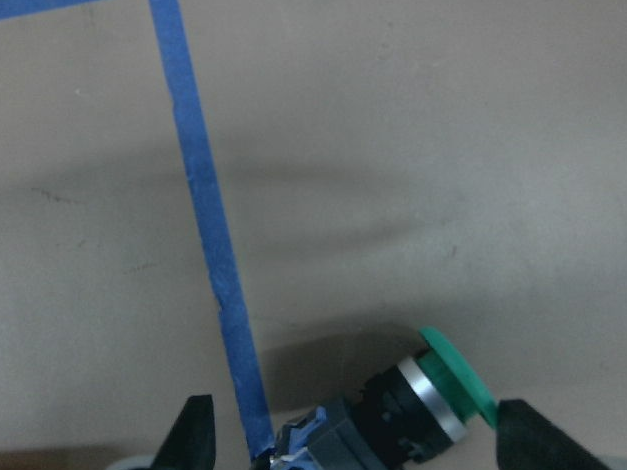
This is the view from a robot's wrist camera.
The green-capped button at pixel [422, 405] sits 15 centimetres from the camera.
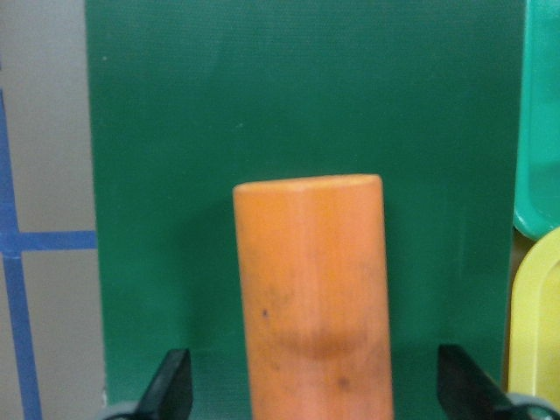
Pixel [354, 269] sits 12 centimetres from the camera.
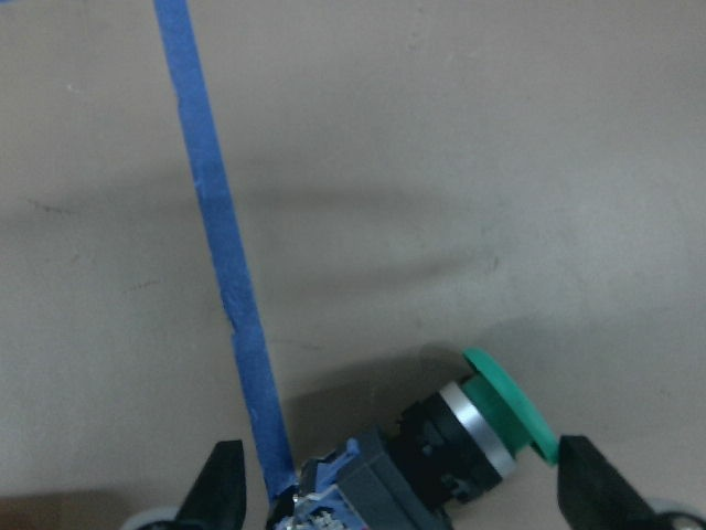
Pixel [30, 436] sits 15 centimetres from the camera.
